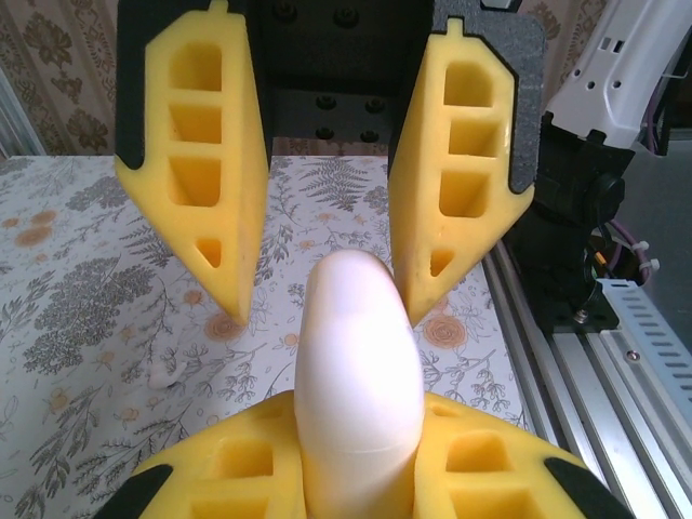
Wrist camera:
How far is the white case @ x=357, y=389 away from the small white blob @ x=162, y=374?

0.336m

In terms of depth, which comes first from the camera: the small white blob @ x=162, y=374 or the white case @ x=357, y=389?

the white case

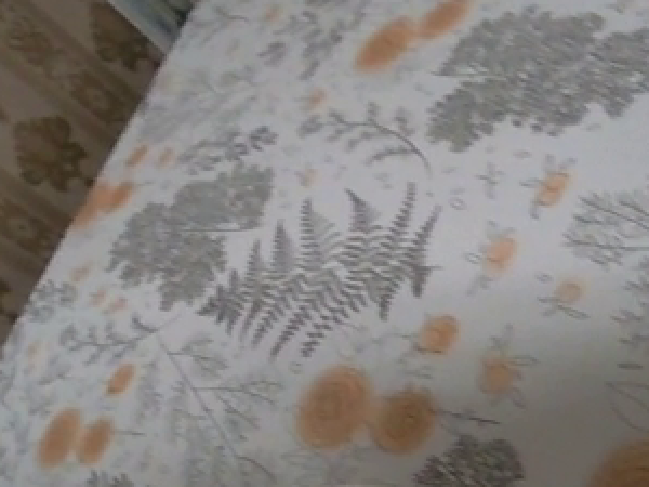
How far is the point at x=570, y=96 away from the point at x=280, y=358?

0.181m

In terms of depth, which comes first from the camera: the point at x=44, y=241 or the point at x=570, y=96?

the point at x=570, y=96

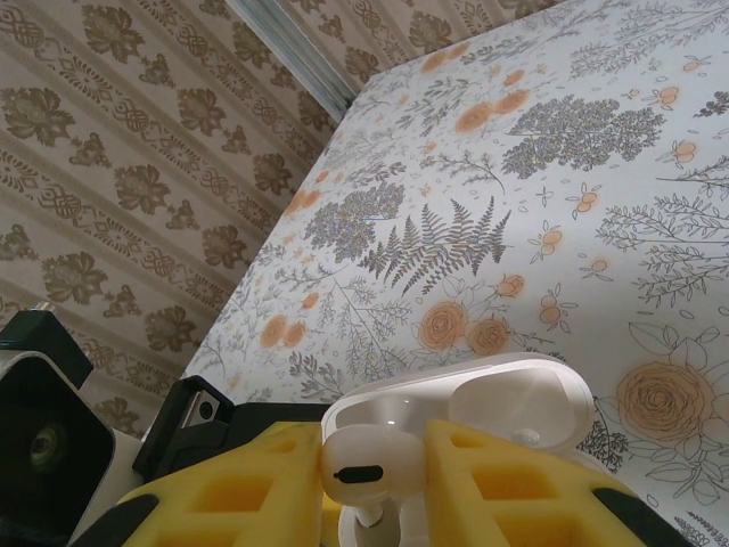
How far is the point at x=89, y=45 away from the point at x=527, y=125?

0.529m

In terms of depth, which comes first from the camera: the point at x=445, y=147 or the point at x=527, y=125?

the point at x=527, y=125

